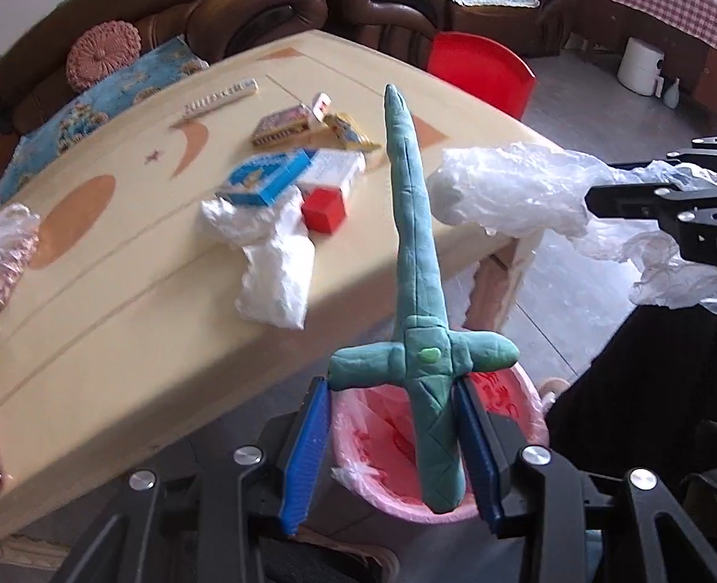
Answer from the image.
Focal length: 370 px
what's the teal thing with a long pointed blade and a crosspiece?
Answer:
it's a toy-like sword that looks molded out of clay.
Give me the range from the camera to the blue carton at column 267, row 176. Measure in inches.
Answer:
12.5in or so.
At what distance from the camera does the red box at column 323, row 212 appear? Measure in inches.
Answer:
About 12.5in from the camera.
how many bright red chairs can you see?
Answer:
there's just one.
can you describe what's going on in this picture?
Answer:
a gripper with black jaws is holding up a sculpted object in front of a pale wooden table in what looks like a living room. small boxes and crumpled plastic are scattered on the tabletop, and another gripper at the right is holding some plastic. brown leather seating and a red chair are in the background.
For this photo, is the green clay sword at column 417, row 247 or point column 364, row 117 closer to the camera?
Answer:
The green clay sword at column 417, row 247 is nearer the lens.
Depth ordering question: point column 486, row 11 in front of the table at column 113, row 297 relative to the camera? Answer yes or no.
Answer:
No
